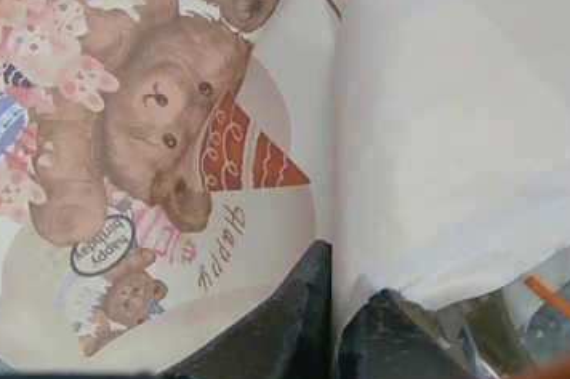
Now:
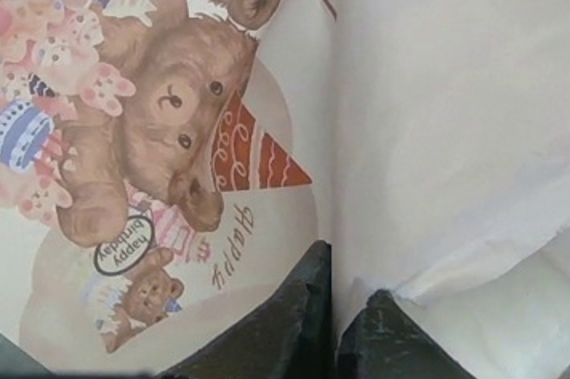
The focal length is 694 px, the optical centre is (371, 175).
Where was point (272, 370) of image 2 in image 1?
on the gripper
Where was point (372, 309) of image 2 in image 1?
on the gripper
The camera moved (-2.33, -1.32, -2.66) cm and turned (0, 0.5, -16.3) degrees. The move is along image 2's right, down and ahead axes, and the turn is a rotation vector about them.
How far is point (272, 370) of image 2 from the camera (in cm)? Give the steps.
Match in image 1: it moves with the camera, so can't triangulate
Depth by eye ≈ 8.2 cm
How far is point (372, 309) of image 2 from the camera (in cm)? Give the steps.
Match in image 1: it moves with the camera, so can't triangulate
Depth by eye ≈ 10.5 cm
